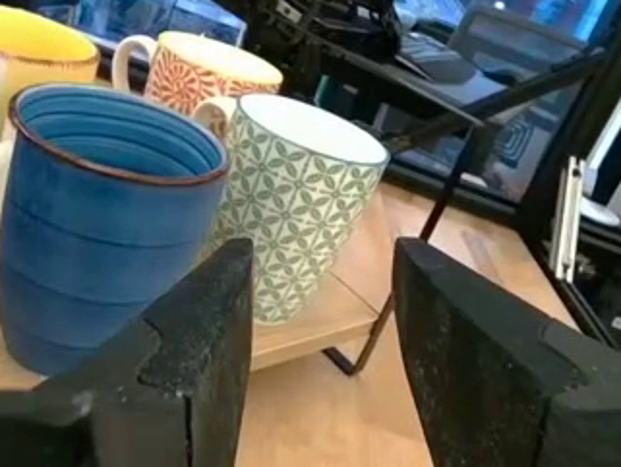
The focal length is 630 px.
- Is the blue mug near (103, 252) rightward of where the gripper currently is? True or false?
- false
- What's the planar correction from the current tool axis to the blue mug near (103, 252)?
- left: 6.8 cm, then down: 5.6 cm
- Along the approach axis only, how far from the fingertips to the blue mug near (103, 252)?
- approx. 10.3 cm
